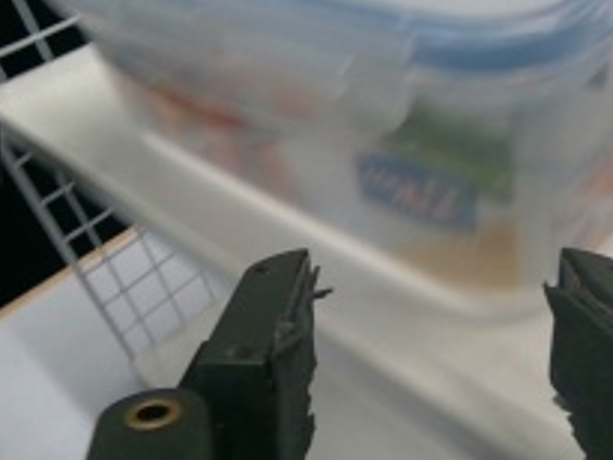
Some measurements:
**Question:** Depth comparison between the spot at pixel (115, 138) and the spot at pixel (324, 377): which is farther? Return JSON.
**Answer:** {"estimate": "spot at pixel (324, 377)"}

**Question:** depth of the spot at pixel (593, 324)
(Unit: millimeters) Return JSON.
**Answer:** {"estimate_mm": 83}

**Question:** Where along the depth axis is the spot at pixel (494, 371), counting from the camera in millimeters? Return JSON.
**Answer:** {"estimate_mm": 135}

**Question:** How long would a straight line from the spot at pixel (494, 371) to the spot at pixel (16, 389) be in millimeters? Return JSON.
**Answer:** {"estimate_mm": 411}

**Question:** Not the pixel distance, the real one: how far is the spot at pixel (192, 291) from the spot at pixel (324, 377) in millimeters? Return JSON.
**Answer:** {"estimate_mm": 149}

